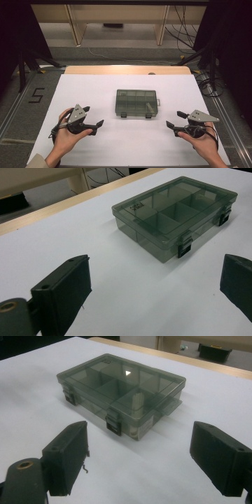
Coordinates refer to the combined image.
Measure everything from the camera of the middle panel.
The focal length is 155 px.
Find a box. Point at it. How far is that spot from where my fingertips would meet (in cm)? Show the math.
Where the fingertips would meet: pixel (156, 260), depth ≈ 11.4 cm
Box: pixel (174, 211), depth ≈ 28.5 cm
Forward = object depth − fingertip depth = 28.5 − 11.4 = 17.1 cm
Right of the fingertips ≈ 4.8 cm
Down from the fingertips ≈ -8.1 cm
Straight-line distance = √(forward² + right² + down²) = √(17.1² + 4.8² + (-8.1)²) = 19.5 cm
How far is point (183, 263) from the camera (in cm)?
23.8
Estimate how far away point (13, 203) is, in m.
1.640
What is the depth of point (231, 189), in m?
0.402
